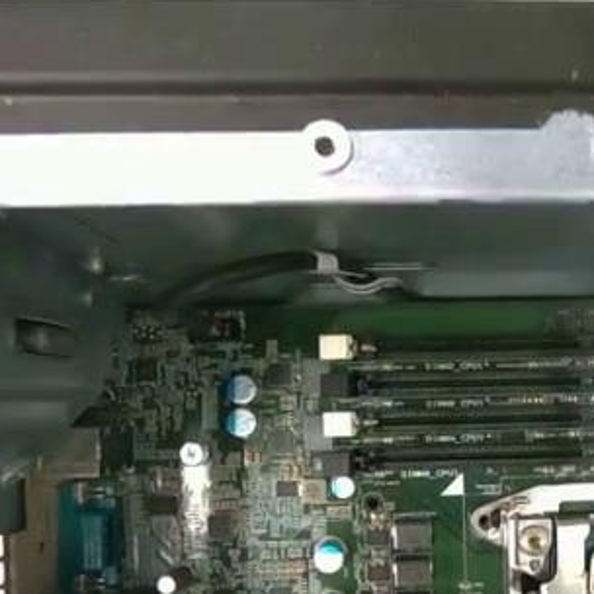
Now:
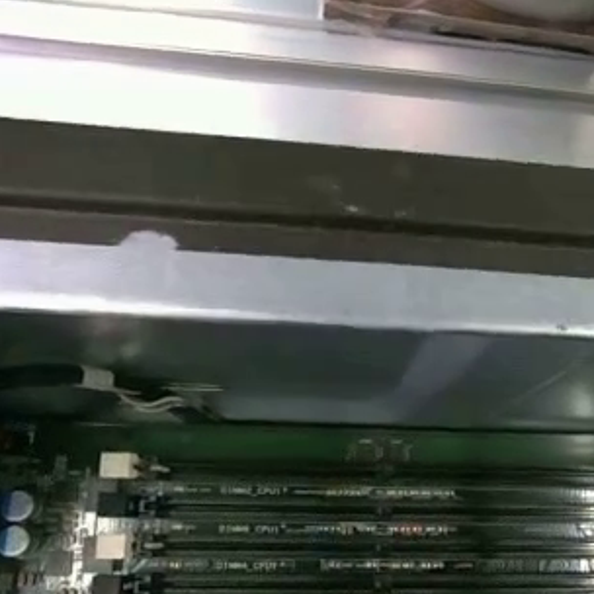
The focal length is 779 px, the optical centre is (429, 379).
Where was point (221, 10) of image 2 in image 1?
out of view
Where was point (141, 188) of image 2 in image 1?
[563, 66]
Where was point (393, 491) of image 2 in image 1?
[593, 361]
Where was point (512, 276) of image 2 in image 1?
out of view
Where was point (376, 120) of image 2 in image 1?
out of view
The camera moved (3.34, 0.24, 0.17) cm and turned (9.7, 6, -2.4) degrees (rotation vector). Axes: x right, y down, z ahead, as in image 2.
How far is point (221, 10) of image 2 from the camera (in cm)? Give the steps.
Match in image 1: out of view, so can't triangulate
Estimated depth ≈ 26.4 cm
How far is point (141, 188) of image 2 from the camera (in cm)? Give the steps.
Match in image 1: (563, 66)
Lens distortion: small
Corrected for the turn = (563, 66) rotated by (-9.7, -6, 2.4) degrees = (485, 217)
Parallax in x = 485 - 141 = 344 px
Pixels from centre = 485 - 429 = 56 px
Depth = (focal length × move right - pixels from centre × move ahead) / parallax = (779 × 3.34 - 56 × 0.17) / 344 = (2601.86 - 9.52) / 344 = 2592.34 / 344 = 7.5 cm
